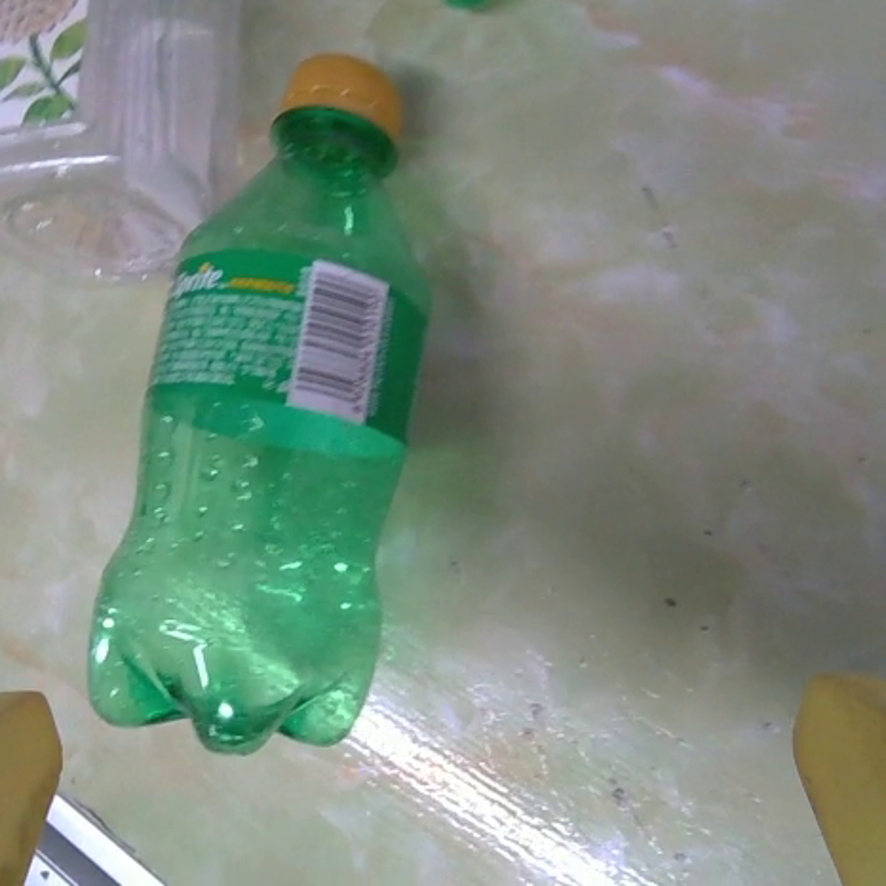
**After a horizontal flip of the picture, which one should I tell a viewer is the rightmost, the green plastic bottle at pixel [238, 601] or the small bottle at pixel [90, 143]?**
The small bottle

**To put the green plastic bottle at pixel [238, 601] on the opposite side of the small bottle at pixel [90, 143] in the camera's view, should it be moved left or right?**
Left

